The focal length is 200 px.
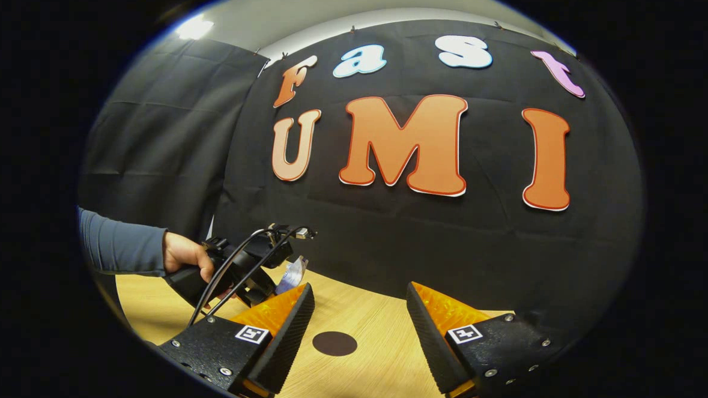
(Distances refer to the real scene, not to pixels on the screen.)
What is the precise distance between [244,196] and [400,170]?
2.540 ft

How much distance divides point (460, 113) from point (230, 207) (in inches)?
42.33

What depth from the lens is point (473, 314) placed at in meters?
0.076

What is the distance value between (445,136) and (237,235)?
3.354 ft

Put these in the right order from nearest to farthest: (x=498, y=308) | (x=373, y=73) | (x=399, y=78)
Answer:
(x=498, y=308) → (x=399, y=78) → (x=373, y=73)

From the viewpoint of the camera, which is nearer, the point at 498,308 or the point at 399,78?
the point at 498,308

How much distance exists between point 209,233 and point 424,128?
115.6 cm

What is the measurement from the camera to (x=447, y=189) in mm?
405

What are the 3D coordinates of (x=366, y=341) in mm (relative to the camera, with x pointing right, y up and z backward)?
(22, -346, -303)

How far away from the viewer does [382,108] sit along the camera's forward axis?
0.485 metres

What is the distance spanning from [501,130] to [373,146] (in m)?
0.344

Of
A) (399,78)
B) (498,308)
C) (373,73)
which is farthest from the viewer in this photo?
(373,73)

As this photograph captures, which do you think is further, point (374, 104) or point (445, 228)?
point (374, 104)

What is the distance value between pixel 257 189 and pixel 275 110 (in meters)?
0.452

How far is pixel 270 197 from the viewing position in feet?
2.583

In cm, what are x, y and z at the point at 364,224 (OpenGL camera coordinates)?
(2.9, -8.1, -53.9)

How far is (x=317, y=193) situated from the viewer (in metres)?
0.626

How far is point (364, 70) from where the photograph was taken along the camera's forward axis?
20.73 inches

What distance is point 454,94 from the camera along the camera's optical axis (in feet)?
1.244

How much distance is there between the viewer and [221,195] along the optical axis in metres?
0.864

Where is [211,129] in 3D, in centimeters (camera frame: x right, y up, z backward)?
(-75.2, 41.6, -73.4)

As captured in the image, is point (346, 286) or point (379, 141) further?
point (346, 286)

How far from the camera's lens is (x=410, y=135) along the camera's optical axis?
44.6 centimetres
